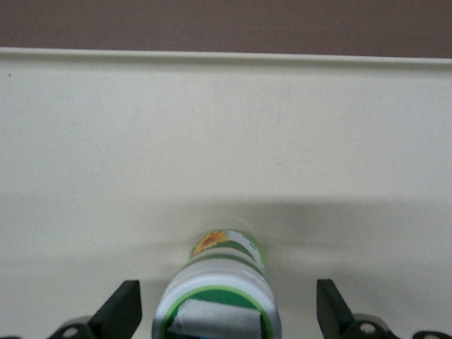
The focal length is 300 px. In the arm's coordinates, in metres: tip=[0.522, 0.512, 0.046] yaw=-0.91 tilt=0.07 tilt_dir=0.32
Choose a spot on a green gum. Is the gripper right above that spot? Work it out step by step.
Green gum: at (219, 315)
Where the gripper would land: (230, 281)
Error right in the image ≈ -0.003 m
Error up in the image ≈ 0.001 m
Image right, in the arm's axes = (cos(yaw), sin(yaw)) = (cos(-0.91), sin(-0.91)) = (0.614, -0.790)
Image up, in the arm's axes = (-sin(yaw), cos(yaw)) = (0.790, 0.614)
Move = error right * image right + error up * image up = -0.003 * (0.614, -0.790) + 0.001 * (0.790, 0.614) = (-0.001, 0.003) m
Goal = tip + move = (0.522, 0.512) + (-0.001, 0.003) = (0.521, 0.515) m
Distance to move = sqrt((-0.001)^2 + 0.003^2) = 0.003 m
Lined up (within 0.02 m)? 0.003 < 0.02, so yes
